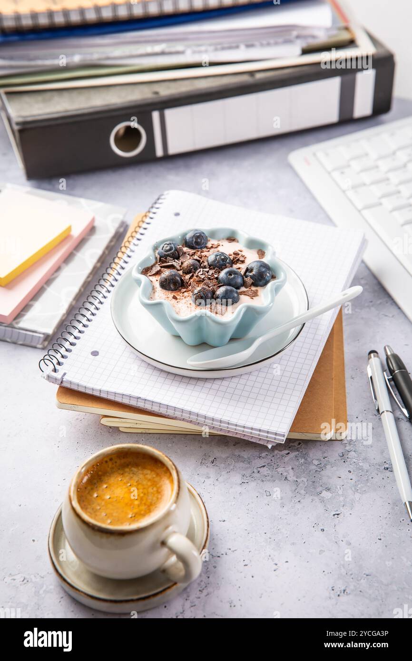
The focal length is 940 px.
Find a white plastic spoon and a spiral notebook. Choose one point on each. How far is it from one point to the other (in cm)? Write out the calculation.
White plastic spoon: at (253, 343), depth ≈ 62.5 cm
Spiral notebook: at (212, 396), depth ≈ 62.0 cm
Offset in the image plane ≈ 4.5 cm
Depth offset = 62.5 - 62.0 = 0.5 cm
Total distance = sqrt(offset in the image plane^2 + depth offset^2) = sqrt(4.5^2 + 0.5^2) = 4.5 cm
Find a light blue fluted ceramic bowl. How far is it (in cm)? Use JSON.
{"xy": [204, 317], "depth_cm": 61.0}
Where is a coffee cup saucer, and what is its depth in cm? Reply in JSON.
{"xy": [121, 588], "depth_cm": 54.1}
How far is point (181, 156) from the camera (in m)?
0.891
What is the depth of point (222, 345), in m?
0.635
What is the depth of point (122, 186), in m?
0.852
